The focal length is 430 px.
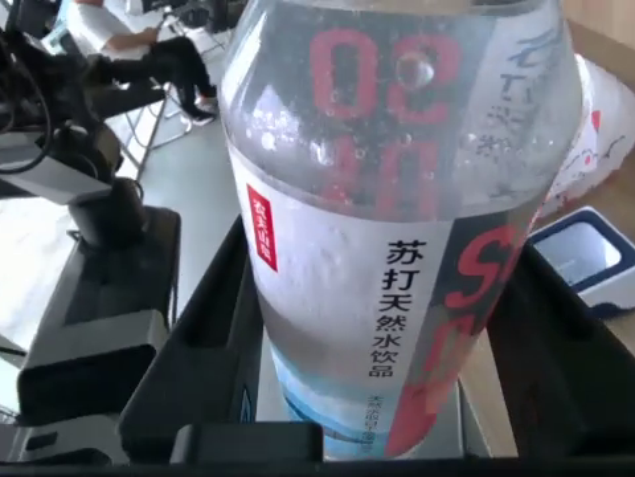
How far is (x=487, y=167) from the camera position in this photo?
62 mm

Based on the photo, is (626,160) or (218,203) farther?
(218,203)

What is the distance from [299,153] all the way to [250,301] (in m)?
0.042

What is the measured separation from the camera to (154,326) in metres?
0.474

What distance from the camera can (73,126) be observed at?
1.607ft

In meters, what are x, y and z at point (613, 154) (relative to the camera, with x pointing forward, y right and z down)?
(0.492, 0.348, -0.099)

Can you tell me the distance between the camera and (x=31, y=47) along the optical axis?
1.475 feet

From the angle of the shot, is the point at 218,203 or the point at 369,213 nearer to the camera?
the point at 369,213

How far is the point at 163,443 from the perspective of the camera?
0.067 metres

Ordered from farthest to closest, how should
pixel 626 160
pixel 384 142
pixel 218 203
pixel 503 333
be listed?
1. pixel 218 203
2. pixel 626 160
3. pixel 503 333
4. pixel 384 142

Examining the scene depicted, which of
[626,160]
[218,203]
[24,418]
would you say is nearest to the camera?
[24,418]

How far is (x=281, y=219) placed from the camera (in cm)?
7.0

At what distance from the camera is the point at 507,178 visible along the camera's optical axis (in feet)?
0.208

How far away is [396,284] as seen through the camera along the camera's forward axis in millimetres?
73

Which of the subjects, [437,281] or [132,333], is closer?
[437,281]

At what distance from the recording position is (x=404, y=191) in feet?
0.202

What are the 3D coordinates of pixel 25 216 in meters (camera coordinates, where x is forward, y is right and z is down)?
(3.467, -2.314, -0.174)

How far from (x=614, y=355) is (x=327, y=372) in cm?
5.5

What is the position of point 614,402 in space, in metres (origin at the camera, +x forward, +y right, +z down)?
(0.066, 0.047, 0.026)

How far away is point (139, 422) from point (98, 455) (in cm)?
39.0

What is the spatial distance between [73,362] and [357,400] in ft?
1.452

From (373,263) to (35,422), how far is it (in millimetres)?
505

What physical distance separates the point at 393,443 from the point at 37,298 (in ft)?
10.082
